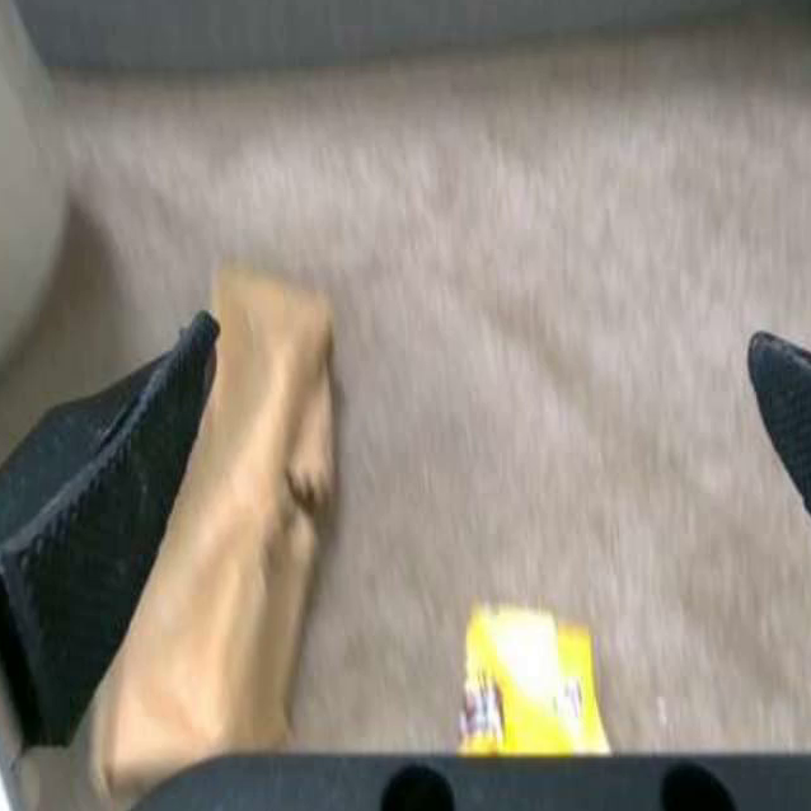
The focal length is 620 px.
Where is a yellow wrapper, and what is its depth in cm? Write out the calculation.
Location: (530, 680)
Edges: (464, 680), (595, 680)
Span in pixels = 595 - 464 = 131 px
Actual span ≈ 5.6 cm
Depth = focal length · actual span / span in pixels = 620 · 5.6 / 131 = 26.5 cm
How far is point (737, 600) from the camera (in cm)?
30.7
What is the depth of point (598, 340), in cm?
36.9
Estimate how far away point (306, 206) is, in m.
0.409
